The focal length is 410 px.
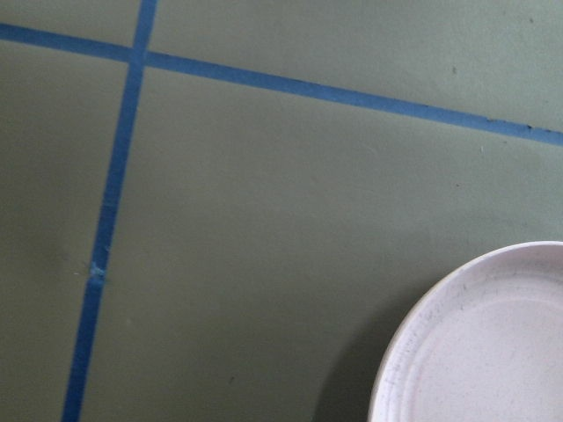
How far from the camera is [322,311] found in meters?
0.26

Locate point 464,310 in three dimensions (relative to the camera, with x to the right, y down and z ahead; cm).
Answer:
(11.8, 6.3, 26.4)

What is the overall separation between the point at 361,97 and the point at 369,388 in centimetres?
19.0

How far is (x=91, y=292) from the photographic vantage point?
0.800 ft

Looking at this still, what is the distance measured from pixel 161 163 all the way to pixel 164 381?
13.2cm

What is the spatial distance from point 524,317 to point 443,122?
141 mm

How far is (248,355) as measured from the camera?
25.4cm

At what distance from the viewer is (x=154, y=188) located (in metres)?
0.25

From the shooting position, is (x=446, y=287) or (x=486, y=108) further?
(x=486, y=108)

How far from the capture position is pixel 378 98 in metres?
0.27

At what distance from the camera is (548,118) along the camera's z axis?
0.949 ft

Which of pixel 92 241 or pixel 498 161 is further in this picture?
pixel 498 161

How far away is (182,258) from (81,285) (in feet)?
0.20

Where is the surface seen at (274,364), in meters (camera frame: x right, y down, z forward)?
(-0.004, 0.094, 0.255)

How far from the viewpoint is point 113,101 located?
0.823 feet

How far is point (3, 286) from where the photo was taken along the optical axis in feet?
0.78

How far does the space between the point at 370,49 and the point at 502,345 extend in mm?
215

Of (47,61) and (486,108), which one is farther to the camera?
(486,108)

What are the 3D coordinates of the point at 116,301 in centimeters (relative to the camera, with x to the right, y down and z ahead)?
(-9.9, 5.3, 24.5)

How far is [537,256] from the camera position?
259 mm

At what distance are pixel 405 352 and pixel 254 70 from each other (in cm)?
20.0
